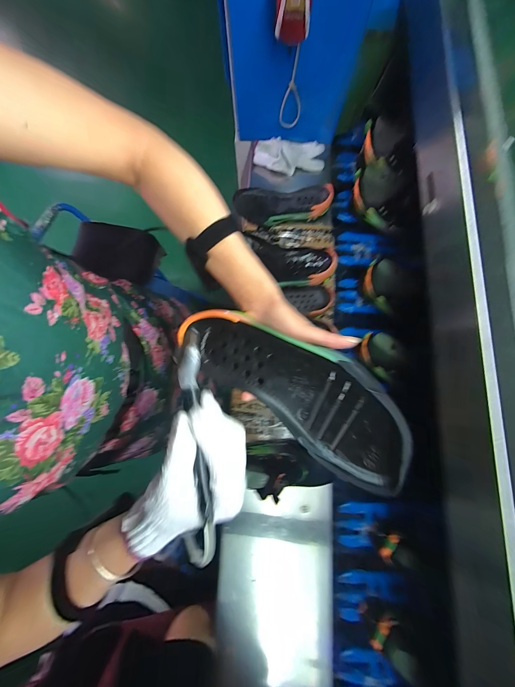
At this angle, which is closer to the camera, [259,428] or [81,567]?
[81,567]

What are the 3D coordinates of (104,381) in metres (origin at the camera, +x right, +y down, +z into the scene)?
(-0.153, 0.038, 0.259)

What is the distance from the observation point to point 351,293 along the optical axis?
0.70 metres

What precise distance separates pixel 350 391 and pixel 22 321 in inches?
10.93

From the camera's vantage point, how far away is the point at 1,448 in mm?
172

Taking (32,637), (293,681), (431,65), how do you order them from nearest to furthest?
(32,637)
(431,65)
(293,681)

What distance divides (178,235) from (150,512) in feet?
0.98

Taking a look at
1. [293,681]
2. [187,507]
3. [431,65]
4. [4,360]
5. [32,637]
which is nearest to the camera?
[4,360]

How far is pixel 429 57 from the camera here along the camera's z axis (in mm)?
484

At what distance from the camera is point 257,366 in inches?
11.96

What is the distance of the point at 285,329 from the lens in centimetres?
29.3

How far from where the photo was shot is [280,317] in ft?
0.96

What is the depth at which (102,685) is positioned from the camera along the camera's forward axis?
456mm

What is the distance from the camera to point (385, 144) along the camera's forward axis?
0.68 metres

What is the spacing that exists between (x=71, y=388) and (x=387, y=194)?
747 millimetres

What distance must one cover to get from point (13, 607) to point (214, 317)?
36.0cm

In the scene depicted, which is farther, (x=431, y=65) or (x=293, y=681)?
(x=293, y=681)

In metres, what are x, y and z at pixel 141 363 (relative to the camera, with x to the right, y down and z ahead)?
(-0.171, 0.029, 0.379)

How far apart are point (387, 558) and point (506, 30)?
2.887ft

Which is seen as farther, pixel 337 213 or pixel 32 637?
pixel 337 213

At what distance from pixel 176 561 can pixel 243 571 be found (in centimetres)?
43.8

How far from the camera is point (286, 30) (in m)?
0.49

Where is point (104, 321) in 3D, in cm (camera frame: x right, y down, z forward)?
(-15.7, -2.3, 26.5)
